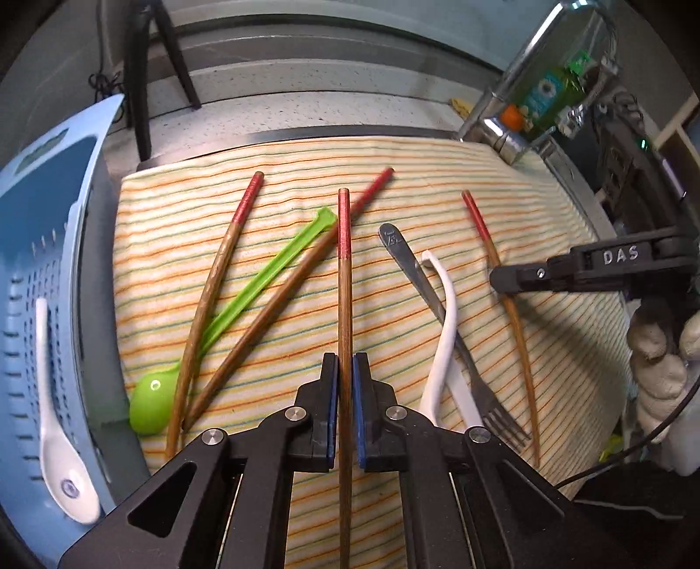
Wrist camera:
Figure out whether pixel (157, 131) or pixel (163, 236) is nearer the camera. -> Pixel (163, 236).
Calculate the distance from pixel (323, 431) to pixel (242, 506). -> 3.6 centimetres.
Tell me the distance from the camera to pixel (323, 431). -> 7.5 centimetres.
How far back from the lens is pixel (146, 121)? -> 16.4 centimetres.
Tell me which of pixel (549, 386) and pixel (243, 295) sits nearer to the lens. -> Pixel (243, 295).
Need depth of pixel (242, 506) from the camera. -> 4.3 centimetres.
what is distance between pixel (157, 131) and pixel (146, 121) -> 5.7 centimetres.
